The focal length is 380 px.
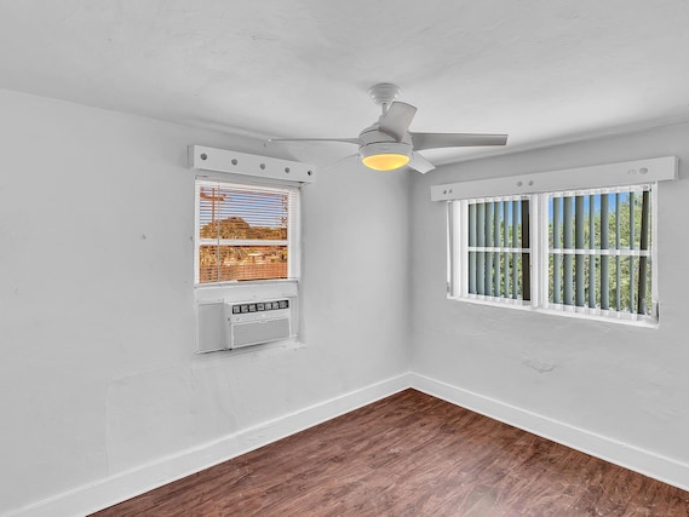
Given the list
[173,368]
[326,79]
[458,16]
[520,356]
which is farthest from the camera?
[520,356]

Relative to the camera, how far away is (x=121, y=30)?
1400 millimetres

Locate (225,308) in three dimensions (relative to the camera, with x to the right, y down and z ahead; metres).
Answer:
(-0.83, 0.35, 2.70)

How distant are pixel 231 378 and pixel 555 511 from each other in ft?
7.14

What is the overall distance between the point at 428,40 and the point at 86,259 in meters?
2.12

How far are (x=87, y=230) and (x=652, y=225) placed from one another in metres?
3.56

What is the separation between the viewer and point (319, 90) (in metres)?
1.93

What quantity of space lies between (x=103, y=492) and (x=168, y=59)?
7.69 ft

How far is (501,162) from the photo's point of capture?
3250mm

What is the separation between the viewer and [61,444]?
2.13m

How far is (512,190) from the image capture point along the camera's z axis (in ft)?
10.3

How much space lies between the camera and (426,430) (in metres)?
3.10

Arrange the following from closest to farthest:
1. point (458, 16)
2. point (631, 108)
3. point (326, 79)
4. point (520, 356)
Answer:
point (458, 16)
point (326, 79)
point (631, 108)
point (520, 356)

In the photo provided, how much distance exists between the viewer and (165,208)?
2.48 m

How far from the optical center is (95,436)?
87.8 inches

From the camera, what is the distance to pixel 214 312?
2.69 metres

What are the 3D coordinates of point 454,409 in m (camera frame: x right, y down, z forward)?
(1.02, 1.39, 3.48)

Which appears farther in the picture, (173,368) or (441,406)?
(441,406)

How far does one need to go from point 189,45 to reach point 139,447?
7.40ft

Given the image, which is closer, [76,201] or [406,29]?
[406,29]

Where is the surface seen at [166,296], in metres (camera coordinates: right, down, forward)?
(-1.14, 0.24, 2.49)

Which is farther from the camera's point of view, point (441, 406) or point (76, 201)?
point (441, 406)

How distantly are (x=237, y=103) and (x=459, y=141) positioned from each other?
4.01 feet
